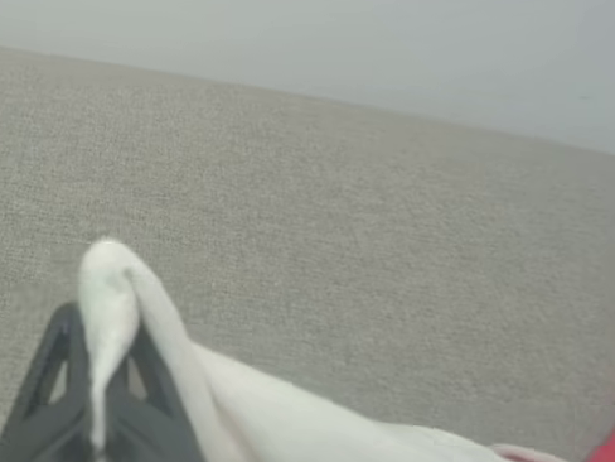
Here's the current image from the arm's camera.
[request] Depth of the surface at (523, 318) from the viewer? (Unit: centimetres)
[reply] 28.9
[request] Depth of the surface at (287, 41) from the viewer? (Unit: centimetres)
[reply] 59.8
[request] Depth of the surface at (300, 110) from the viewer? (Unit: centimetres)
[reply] 41.7
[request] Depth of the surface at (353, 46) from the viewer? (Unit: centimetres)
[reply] 61.3
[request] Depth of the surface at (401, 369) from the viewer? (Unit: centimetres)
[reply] 24.2
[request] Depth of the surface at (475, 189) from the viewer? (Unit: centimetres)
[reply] 37.8
